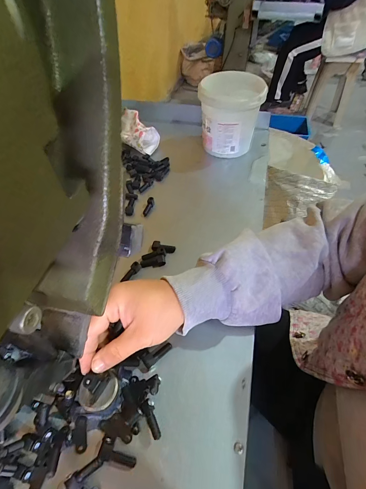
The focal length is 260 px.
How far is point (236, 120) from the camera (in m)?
0.466
